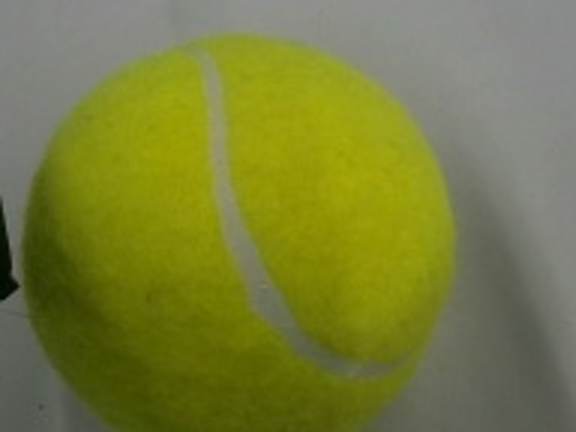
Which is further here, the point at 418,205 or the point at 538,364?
the point at 538,364

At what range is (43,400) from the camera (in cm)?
13.6

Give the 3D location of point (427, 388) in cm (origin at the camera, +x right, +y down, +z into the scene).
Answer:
(2.7, 3.3, 13.1)

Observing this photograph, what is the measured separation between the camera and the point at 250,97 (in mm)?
84

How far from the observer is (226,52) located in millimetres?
92

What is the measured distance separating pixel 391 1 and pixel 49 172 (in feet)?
0.352

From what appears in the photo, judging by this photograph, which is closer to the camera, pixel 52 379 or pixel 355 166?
pixel 355 166

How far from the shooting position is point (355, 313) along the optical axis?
0.082m

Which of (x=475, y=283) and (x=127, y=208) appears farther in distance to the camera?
(x=475, y=283)

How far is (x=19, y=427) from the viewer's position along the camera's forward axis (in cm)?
13.4

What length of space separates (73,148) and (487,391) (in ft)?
0.298

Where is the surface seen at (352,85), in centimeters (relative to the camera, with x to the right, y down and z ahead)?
(0.9, -1.9, 9.2)

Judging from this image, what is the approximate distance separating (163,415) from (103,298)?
0.66 inches

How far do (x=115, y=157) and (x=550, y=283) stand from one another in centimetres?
9.5

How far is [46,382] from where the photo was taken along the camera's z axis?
0.448 feet

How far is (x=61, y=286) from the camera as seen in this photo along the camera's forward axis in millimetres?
87

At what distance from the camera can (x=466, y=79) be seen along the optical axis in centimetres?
15.2

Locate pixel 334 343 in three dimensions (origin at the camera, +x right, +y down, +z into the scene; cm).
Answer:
(0.6, 1.6, 8.2)

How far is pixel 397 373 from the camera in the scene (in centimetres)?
9.4
